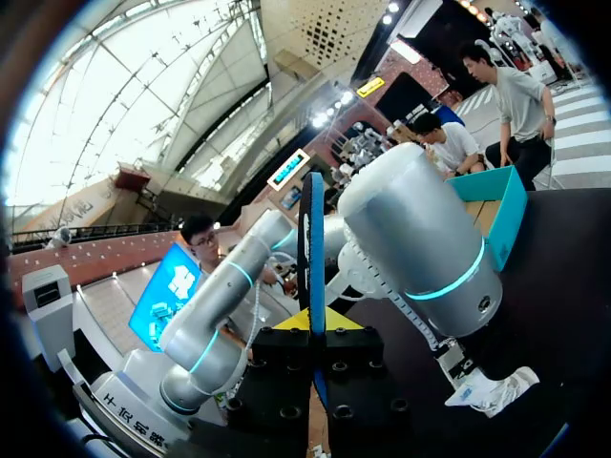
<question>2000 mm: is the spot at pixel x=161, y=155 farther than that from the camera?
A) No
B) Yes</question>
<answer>B)</answer>
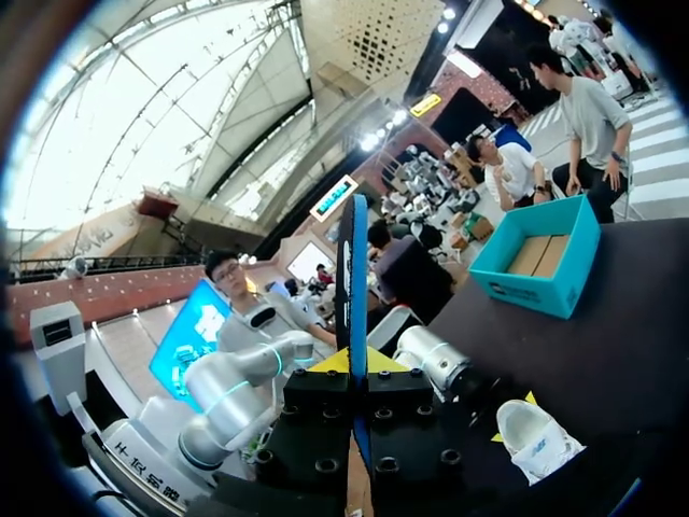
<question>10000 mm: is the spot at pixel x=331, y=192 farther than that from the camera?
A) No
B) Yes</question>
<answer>A)</answer>
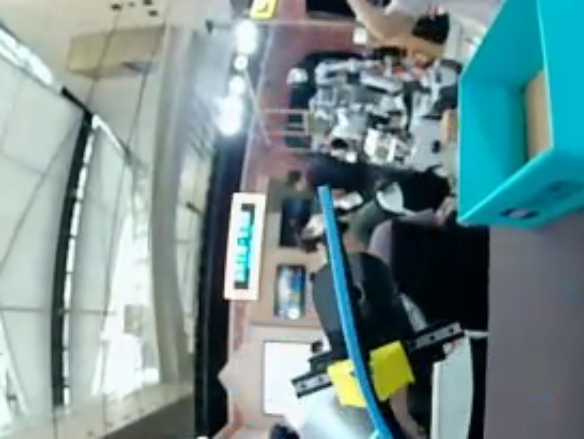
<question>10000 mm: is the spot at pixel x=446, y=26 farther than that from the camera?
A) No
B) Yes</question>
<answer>A)</answer>
